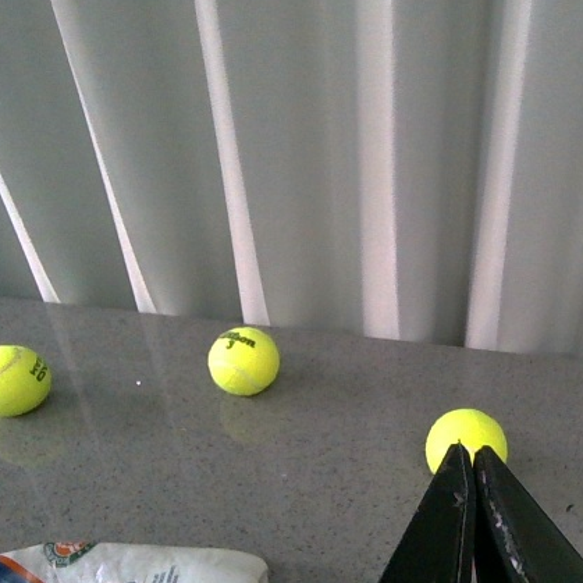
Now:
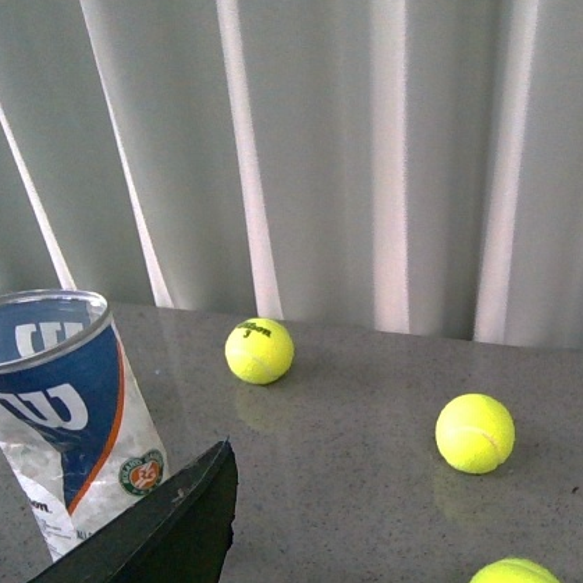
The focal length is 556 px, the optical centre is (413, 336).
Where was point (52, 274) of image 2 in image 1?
[29, 279]
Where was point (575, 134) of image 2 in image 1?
[570, 135]
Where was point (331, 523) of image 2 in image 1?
[317, 546]
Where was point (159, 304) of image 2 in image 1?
[141, 309]
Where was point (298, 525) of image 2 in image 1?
[283, 548]
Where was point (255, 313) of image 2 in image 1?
[241, 319]
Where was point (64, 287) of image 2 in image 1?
[42, 292]
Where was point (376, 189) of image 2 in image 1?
[364, 192]
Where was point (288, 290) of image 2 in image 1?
[274, 295]
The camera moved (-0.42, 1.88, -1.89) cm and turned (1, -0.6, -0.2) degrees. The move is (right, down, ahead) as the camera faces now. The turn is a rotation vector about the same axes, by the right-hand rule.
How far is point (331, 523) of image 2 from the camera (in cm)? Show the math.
Match in image 1: (317, 546)
Lens distortion: small
Corrected for the turn = (317, 546) rotated by (-1, 0.6, 0.2) degrees = (322, 556)
Shift in y = 556 - 523 = 33 px
Pixels from centre = 556 - 336 = 220 px
Depth = (focal length * move down - pixels from centre * move ahead) / shift = (556 * 1.88 - 220 * (-1.89)) / 33 = (1045.28 - (-415.8)) / 33 = 1461.08 / 33 = 44.3 cm
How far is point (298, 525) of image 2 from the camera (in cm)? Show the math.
Match in image 1: (283, 548)
Lens distortion: small
Corrected for the turn = (283, 548) rotated by (-1, 0.6, 0.2) degrees = (288, 558)
Shift in y = 558 - 525 = 33 px
Pixels from centre = 558 - 336 = 222 px
Depth = (focal length * move down - pixels from centre * move ahead) / shift = (556 * 1.88 - 222 * (-1.89)) / 33 = (1045.28 - (-419.58)) / 33 = 1464.86 / 33 = 44.4 cm
